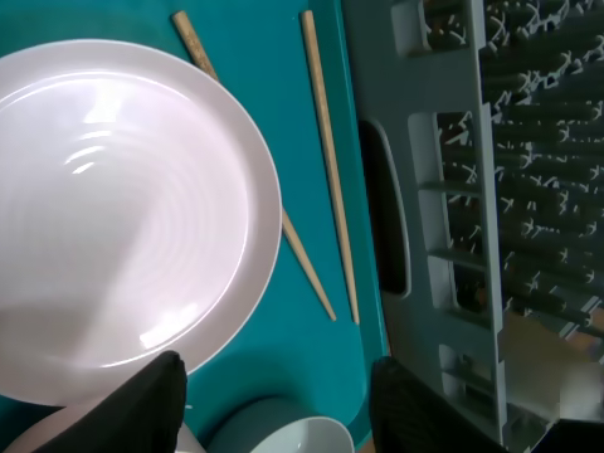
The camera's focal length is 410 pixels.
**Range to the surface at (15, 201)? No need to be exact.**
7 in

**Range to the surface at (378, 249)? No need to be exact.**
14 in

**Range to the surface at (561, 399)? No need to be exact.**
12 in

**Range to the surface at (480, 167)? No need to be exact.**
10 in

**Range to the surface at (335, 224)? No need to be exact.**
12 in

